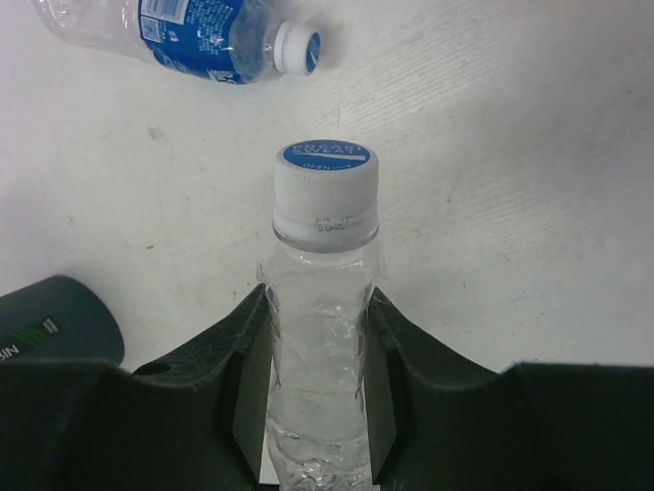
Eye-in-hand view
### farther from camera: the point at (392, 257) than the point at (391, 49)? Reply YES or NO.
YES

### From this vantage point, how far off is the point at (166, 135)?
About 37.2 cm from the camera.

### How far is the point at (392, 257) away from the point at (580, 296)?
The distance is about 13.5 cm.

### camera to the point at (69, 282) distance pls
That's 51.9 cm.

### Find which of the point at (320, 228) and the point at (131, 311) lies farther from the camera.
the point at (131, 311)

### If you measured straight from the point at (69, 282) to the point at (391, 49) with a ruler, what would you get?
About 48.8 cm, straight-line.

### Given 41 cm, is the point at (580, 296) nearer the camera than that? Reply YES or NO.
YES

